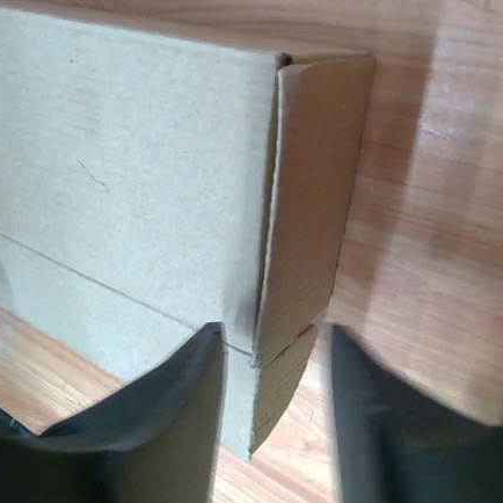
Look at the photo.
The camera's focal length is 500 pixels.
Input: Could you tell me how far to the left or right the small cardboard box near column 141, row 139 is from the fingers? No need to be exact.
Output: 3cm to the left
Input: After going 8.9cm forward, am I still short of the small cardboard box near column 141, row 139?
Output: nope
